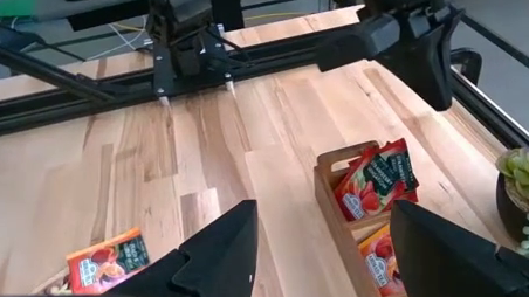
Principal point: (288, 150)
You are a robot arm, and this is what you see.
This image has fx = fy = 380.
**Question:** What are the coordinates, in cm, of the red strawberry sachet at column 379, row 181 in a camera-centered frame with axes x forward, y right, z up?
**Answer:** (36.6, 8.1, -3.3)

